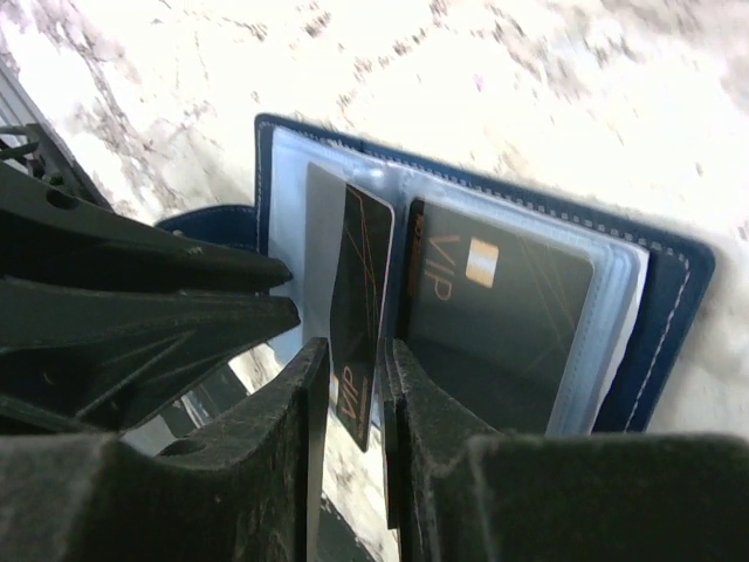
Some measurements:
Does the end effector need a leftward or rightward shift to align with the black VIP card at (493, 299)? Answer in a sentence.
Answer:
In this image, the black VIP card at (493, 299) sits on the gripper's right.
